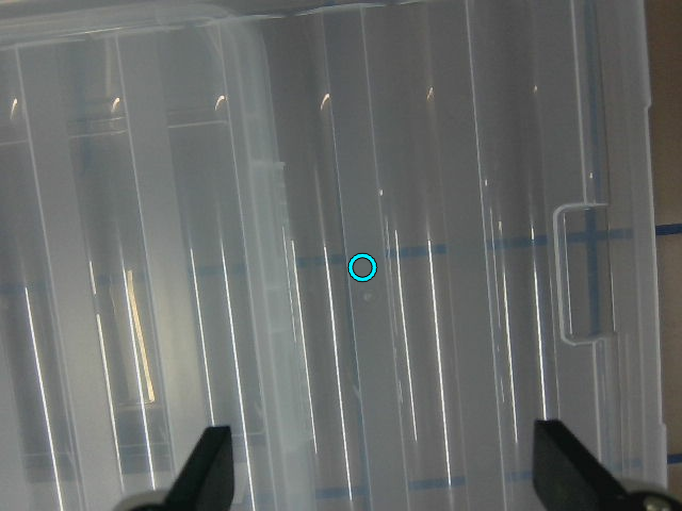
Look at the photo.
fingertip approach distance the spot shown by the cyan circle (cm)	32.8
